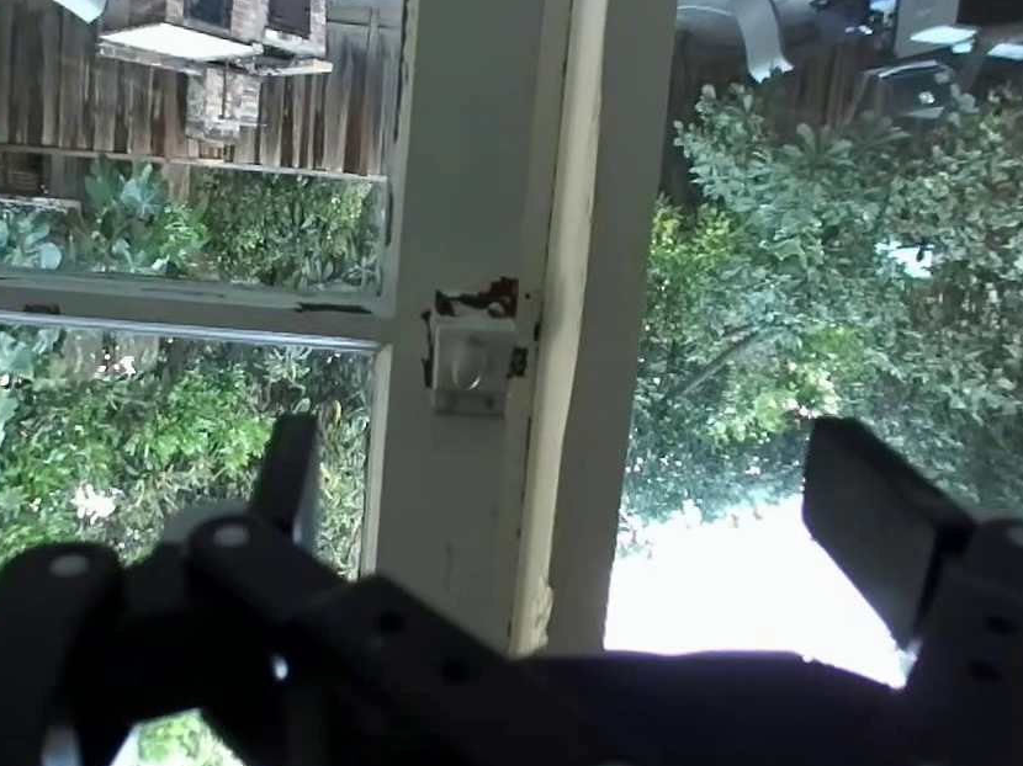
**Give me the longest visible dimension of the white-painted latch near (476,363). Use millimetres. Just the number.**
47

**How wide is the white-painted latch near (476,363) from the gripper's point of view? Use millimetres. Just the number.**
32

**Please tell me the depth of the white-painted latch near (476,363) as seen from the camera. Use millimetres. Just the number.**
327

